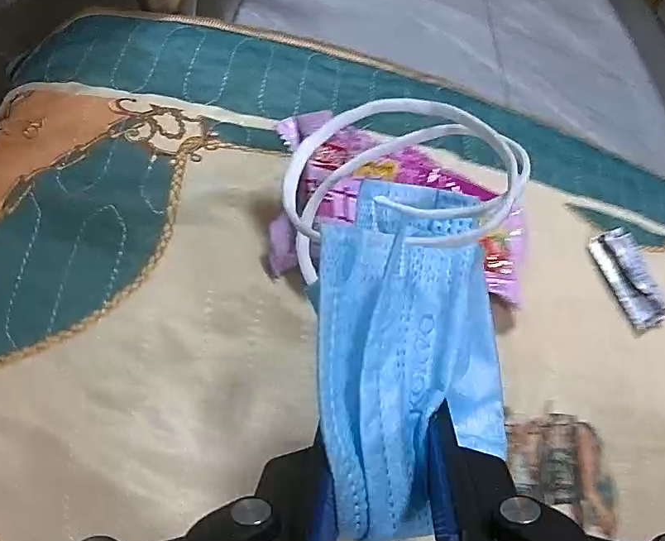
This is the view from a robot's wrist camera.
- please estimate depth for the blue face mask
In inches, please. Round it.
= 4
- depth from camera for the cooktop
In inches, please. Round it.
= not visible
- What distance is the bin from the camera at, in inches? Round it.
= not in view
